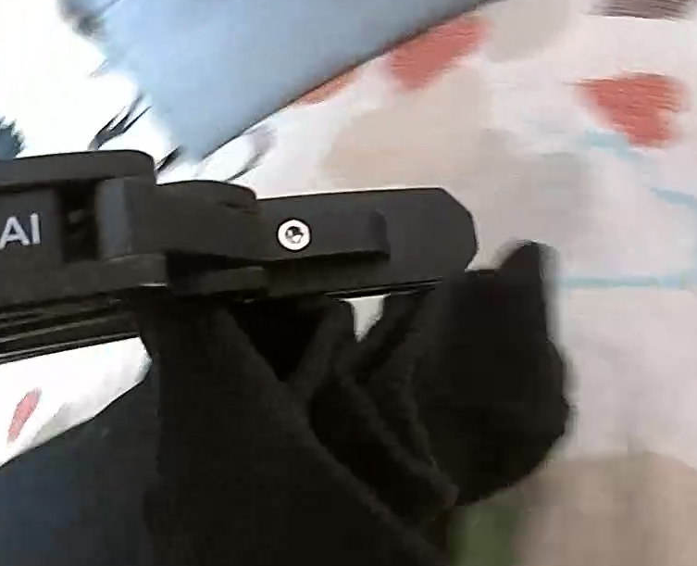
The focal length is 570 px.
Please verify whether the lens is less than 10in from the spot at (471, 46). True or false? false
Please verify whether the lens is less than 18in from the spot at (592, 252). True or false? true
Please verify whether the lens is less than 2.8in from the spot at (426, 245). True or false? false
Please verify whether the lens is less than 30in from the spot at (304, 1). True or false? true
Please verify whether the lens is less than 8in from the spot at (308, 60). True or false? false
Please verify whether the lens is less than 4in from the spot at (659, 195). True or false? false
